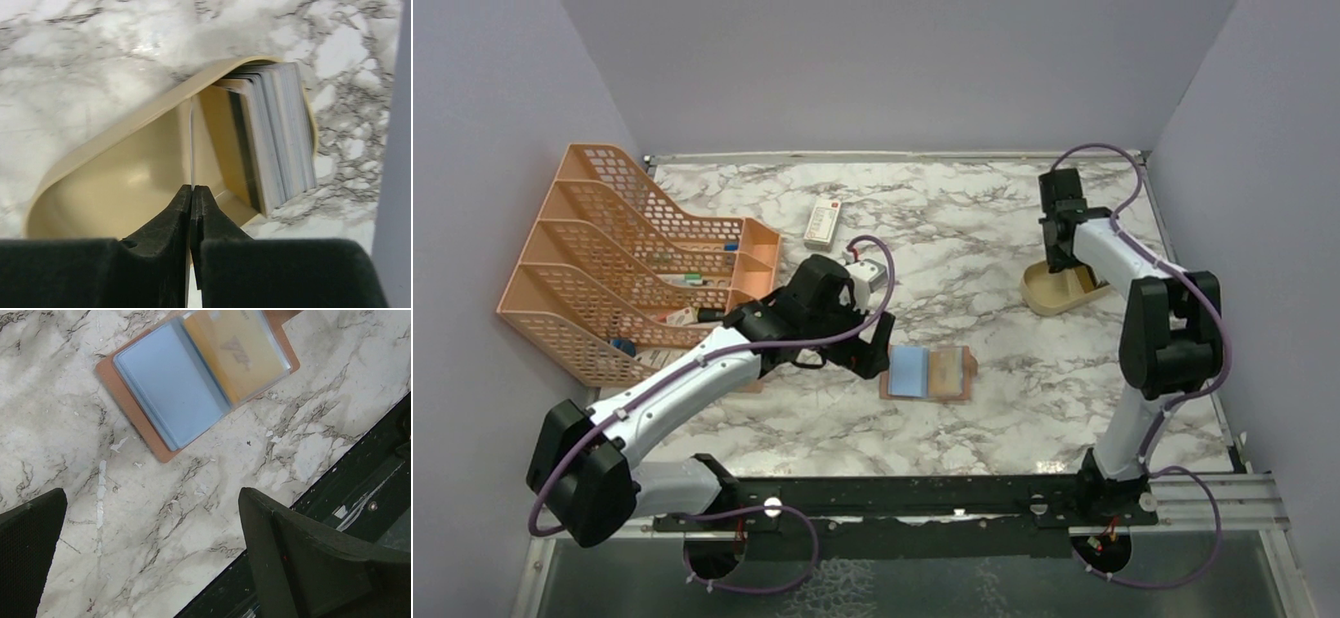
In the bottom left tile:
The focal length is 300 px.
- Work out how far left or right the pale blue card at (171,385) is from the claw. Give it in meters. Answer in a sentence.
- In the left-right direction, the pale blue card at (171,385) is displaced from the claw by 0.013 meters to the right.
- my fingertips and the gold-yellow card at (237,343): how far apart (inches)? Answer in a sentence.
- The distance separating the gold-yellow card at (237,343) from the fingertips is 6.8 inches.
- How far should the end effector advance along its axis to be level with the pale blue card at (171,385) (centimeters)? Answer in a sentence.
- The gripper's remaining advance to be level with the pale blue card at (171,385) is 12.8 centimeters.
